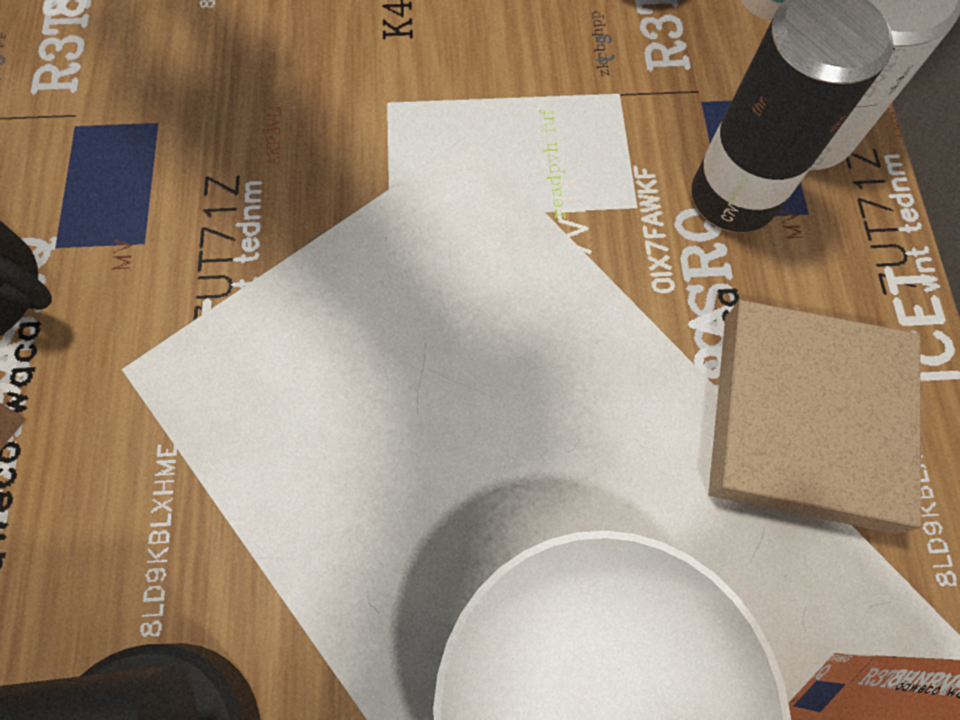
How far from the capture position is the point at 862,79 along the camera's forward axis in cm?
31.4

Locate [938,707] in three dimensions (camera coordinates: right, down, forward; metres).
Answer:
(0.155, 0.117, 0.248)

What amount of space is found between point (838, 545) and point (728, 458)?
0.076m

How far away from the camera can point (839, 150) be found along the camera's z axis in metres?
0.431

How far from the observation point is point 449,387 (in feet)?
1.306

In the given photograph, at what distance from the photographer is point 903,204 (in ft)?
1.460

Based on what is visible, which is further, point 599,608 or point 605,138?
point 605,138

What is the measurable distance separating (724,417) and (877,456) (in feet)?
0.244

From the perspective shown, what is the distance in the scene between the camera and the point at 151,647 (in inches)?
12.67

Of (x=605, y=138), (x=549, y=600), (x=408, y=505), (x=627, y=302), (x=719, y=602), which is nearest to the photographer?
(x=719, y=602)

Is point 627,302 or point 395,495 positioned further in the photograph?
point 627,302

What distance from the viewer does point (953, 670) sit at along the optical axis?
0.260m

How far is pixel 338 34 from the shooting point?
1.589 feet

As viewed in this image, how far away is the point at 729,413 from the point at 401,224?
21.2 cm

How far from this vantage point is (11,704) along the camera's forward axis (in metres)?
0.239

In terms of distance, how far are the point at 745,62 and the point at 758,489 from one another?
290 mm

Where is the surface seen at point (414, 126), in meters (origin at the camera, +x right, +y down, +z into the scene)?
(-0.041, -0.146, 0.460)

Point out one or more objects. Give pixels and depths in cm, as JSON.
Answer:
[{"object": "box", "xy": [819, 418], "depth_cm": 36.9}]
